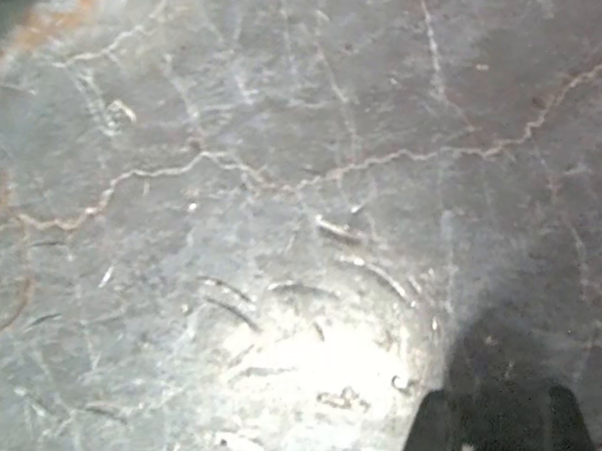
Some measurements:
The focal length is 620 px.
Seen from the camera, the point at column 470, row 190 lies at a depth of 91 millimeters.
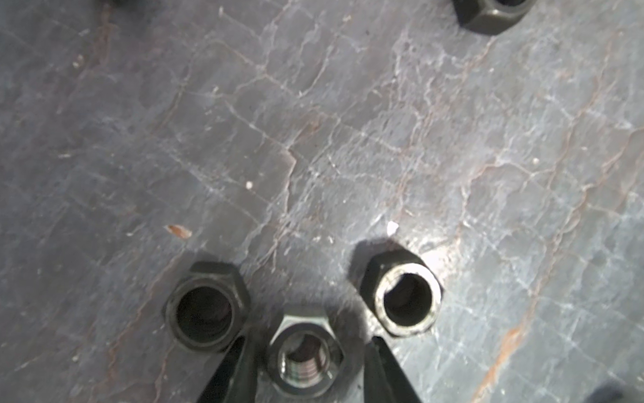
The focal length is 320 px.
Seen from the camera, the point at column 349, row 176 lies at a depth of 100 millimeters.
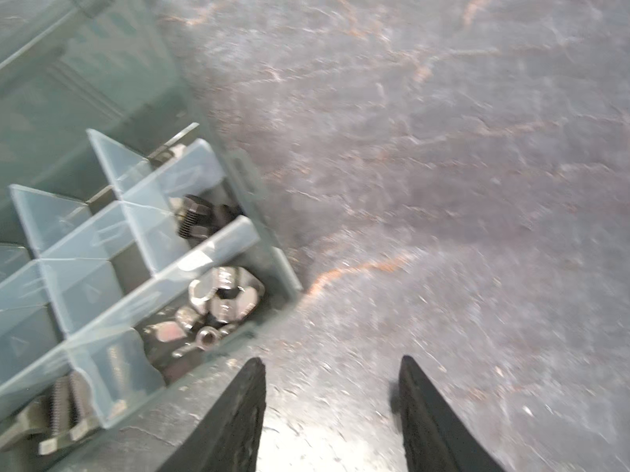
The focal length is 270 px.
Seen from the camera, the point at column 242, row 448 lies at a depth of 80 millimeters.
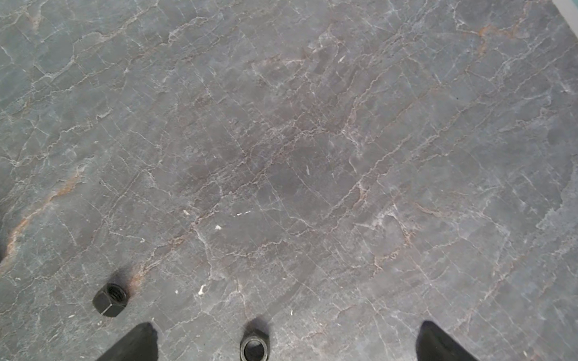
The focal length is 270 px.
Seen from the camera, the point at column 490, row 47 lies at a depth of 243 millimeters.
